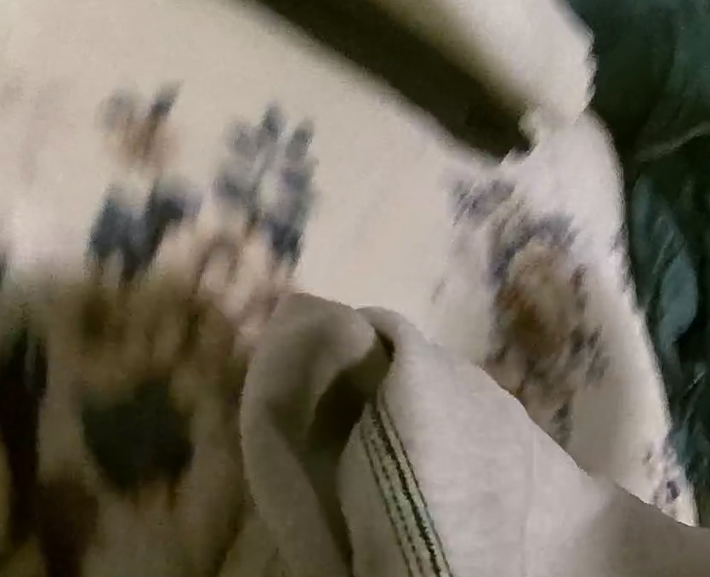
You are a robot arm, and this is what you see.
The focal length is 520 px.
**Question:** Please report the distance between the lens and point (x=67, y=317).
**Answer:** 6.9 in.

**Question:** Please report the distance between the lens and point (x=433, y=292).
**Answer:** 12.6 in.

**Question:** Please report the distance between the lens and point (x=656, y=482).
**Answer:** 19.4 in.

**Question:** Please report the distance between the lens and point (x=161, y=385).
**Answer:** 7.6 in.

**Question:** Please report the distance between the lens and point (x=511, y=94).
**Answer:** 13.1 in.

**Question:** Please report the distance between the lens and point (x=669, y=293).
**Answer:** 21.4 in.

